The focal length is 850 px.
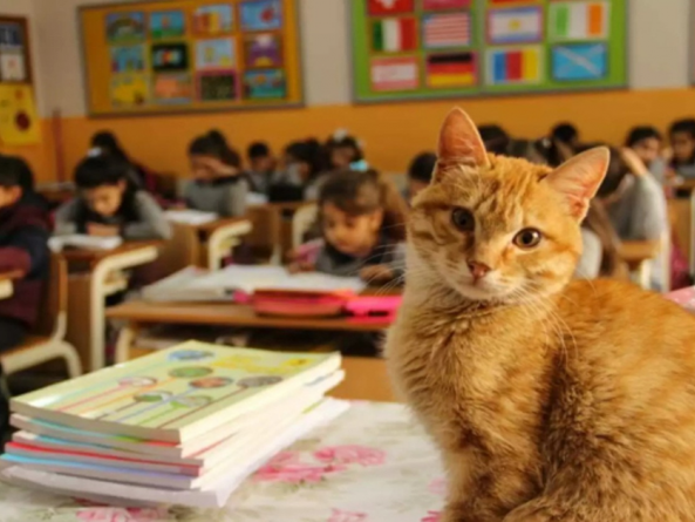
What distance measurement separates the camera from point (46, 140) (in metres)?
8.07

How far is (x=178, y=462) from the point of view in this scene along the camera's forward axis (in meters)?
0.94

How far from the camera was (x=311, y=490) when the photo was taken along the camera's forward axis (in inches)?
40.3

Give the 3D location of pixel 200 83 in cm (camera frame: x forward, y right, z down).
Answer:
(743, -129, -156)

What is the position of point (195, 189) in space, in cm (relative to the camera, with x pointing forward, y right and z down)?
(572, -103, -48)

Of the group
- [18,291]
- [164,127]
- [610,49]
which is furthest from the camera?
[164,127]

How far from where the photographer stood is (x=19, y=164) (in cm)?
361

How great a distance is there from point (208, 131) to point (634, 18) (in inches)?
138

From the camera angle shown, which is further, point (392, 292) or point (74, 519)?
point (392, 292)

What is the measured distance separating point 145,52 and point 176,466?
7.09m

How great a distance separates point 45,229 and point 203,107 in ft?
14.4

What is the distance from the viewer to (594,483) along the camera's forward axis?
0.76 m

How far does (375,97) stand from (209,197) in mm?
1968

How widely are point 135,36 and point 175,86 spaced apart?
1.87ft

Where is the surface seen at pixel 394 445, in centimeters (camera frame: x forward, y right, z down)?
(116, 6, 25)

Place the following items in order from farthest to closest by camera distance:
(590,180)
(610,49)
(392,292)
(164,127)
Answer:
(164,127) > (610,49) > (392,292) > (590,180)

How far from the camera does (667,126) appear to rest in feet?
20.7

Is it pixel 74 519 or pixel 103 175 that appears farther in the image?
pixel 103 175

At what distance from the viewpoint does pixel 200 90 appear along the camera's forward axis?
745 centimetres

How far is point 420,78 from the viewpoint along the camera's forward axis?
677cm

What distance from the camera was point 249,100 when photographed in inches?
288

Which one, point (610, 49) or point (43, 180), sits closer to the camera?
point (610, 49)

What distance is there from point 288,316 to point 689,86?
194 inches
